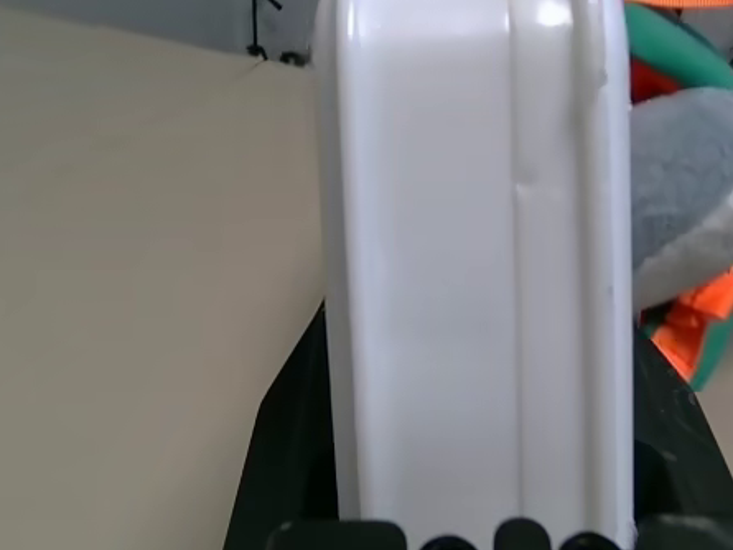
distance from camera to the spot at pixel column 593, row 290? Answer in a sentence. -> That's 6.5 centimeters.
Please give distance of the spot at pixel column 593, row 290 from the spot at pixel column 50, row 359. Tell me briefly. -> Around 37.5 centimeters.
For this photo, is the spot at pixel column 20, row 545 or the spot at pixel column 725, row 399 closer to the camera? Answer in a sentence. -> The spot at pixel column 20, row 545 sits closer.
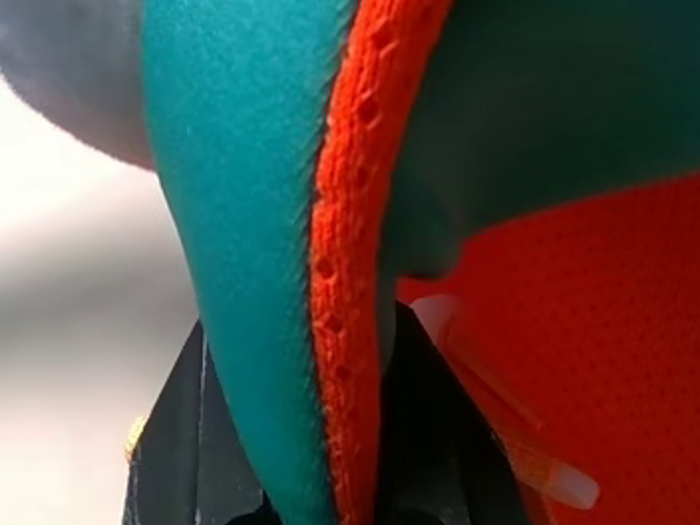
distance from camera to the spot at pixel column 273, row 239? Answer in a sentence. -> That's 7.1 centimeters.
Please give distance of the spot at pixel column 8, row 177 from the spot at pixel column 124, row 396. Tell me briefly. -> Around 21.4 centimeters.
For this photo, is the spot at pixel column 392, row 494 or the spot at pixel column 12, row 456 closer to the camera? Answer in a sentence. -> The spot at pixel column 392, row 494 sits closer.
